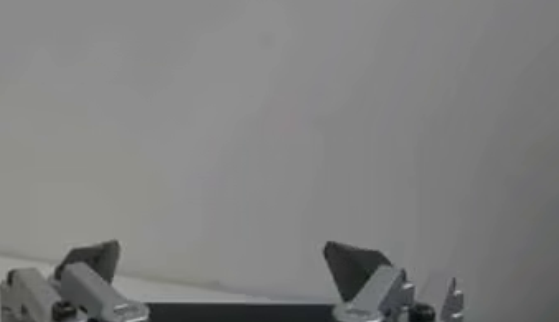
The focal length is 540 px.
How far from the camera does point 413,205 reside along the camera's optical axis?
54.5 centimetres

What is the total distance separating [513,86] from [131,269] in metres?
0.413

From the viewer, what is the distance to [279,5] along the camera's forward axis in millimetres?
515

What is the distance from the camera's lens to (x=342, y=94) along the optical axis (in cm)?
52.8

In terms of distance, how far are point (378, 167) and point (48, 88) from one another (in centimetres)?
34.5

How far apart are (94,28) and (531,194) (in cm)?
45.0

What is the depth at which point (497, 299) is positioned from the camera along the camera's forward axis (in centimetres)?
56.0

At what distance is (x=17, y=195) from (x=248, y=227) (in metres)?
0.254

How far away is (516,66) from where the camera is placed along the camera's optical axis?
1.698ft

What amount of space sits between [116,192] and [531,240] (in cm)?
40.5

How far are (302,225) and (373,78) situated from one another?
159 millimetres

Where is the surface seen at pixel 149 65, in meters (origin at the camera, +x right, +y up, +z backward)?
(-0.133, 0.097, -0.530)

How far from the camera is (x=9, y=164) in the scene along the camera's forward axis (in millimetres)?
552

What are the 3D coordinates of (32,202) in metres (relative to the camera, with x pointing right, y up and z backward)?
(-0.269, -0.046, -0.558)

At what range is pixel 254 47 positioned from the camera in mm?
523

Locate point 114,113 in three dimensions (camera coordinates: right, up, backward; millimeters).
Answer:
(-171, 49, -539)

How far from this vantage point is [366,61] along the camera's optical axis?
52.1 cm

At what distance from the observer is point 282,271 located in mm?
562
